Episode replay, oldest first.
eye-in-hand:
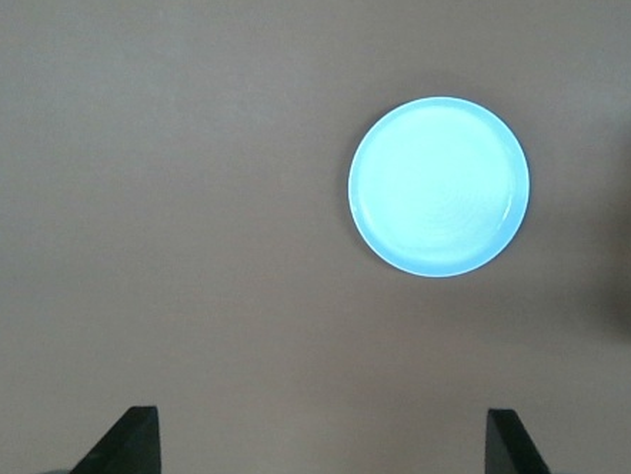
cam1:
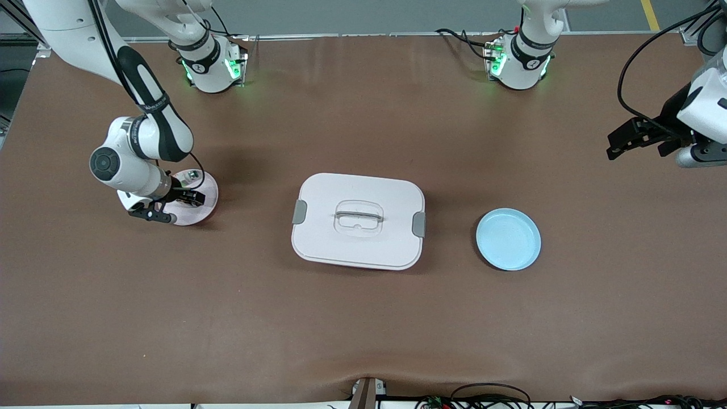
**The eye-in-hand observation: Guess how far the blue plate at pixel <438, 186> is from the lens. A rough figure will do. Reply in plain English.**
It's about 57 centimetres away.

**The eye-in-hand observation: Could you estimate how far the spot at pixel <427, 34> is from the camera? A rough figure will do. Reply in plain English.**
56 centimetres.

